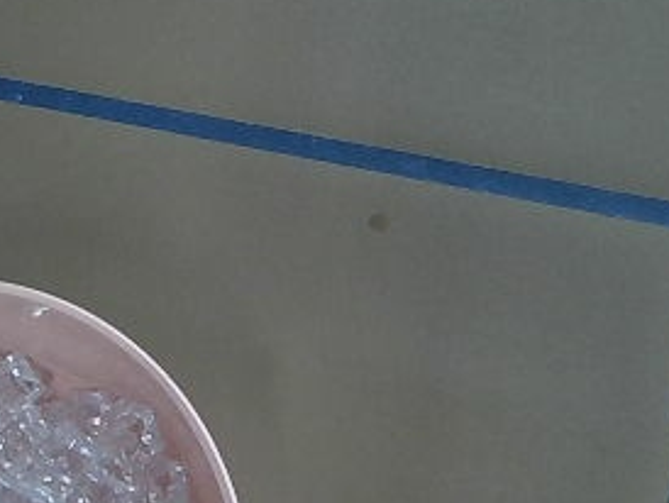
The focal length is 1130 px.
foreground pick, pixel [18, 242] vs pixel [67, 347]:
Pixel [67, 347].
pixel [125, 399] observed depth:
39.4 cm.
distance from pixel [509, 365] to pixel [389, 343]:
4.6 cm.
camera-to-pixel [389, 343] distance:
44.3 cm.
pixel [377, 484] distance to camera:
43.2 cm.
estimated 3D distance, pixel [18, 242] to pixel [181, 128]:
8.3 cm.
